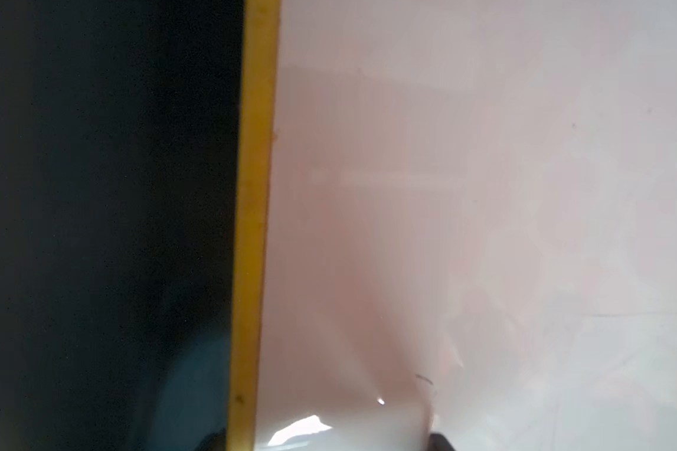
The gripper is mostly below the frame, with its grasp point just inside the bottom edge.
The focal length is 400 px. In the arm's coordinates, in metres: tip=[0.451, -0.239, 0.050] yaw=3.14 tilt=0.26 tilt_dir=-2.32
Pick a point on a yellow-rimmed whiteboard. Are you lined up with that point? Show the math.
Yellow-rimmed whiteboard: at (565, 185)
Spot straight below the gripper: (322, 413)
Offset right in the picture ≈ 0.052 m
Offset up in the picture ≈ 0.058 m
Picture right, in the arm's axes = (cos(yaw), sin(yaw)) = (cos(3.14), sin(3.14)) = (-1.000, 0.002)
Picture up, in the arm's axes = (-sin(yaw), cos(yaw)) = (-0.002, -1.000)
Move = offset right · picture right + offset up · picture up = 0.052 · (-1.000, 0.002) + 0.058 · (-0.002, -1.000) = (-0.052, -0.058) m
Goal = tip + move = (0.451, -0.239) + (-0.052, -0.058) = (0.399, -0.297) m
Length of the move = √((-0.052)² + (-0.058)²) = 0.078 m
Lined up (within 0.02 m)? 0.078 ≥ 0.02, so no
